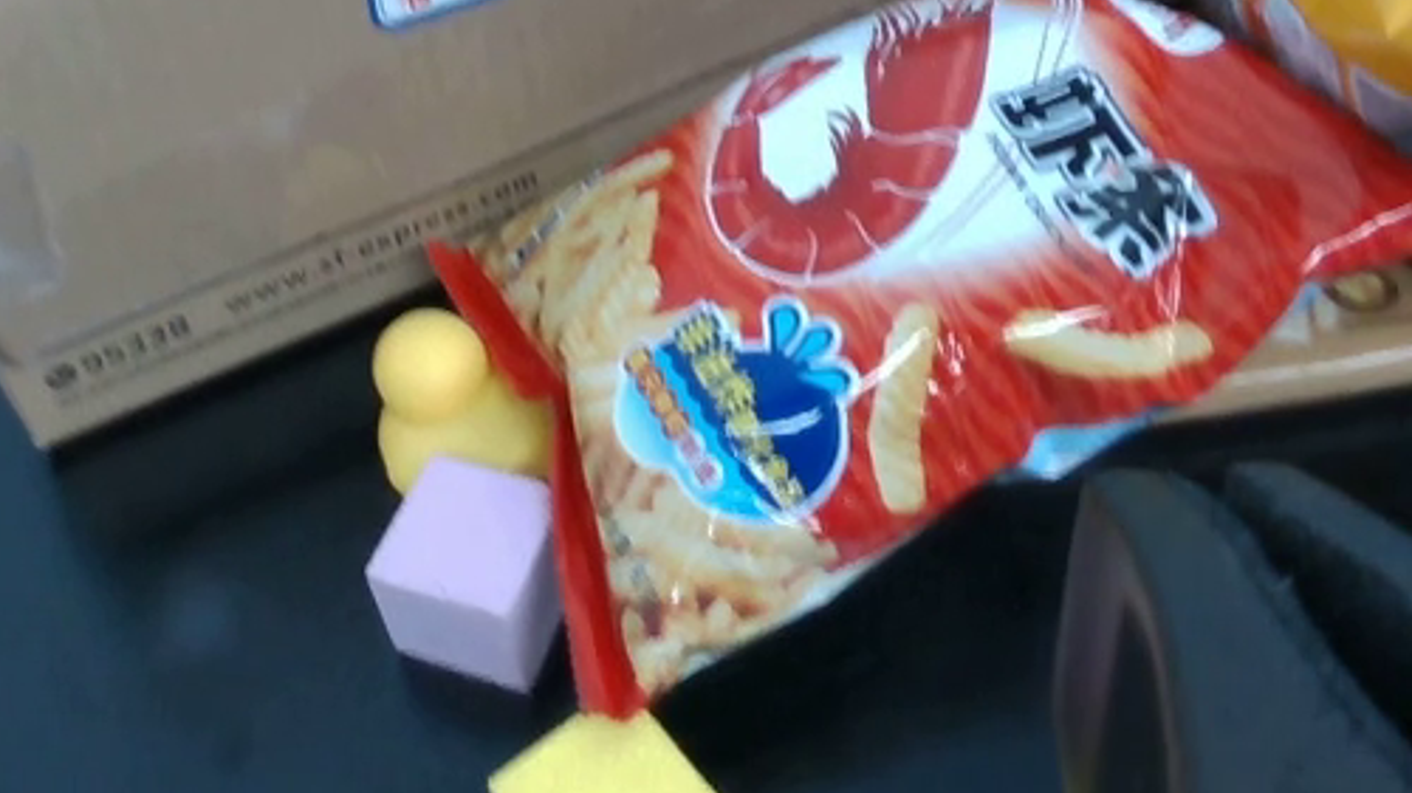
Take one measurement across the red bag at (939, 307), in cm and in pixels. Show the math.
Actual span: about 11.4 cm
Edges: (798, 49), (1032, 478)
Apparent span = sqrt((1032 - 798)^2 + (478 - 49)^2) = 489 px
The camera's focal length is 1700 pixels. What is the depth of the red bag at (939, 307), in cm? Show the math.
Depth = focal length * actual span / apparent span = 1700 * 11.4 / 489 = 39.6 cm
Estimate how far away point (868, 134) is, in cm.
39.6
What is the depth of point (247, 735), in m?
0.411
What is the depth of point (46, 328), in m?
0.448
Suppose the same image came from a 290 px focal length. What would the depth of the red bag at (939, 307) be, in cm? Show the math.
Depth = focal length * actual span / apparent span = 290 * 11.4 / 489 = 6.8 cm
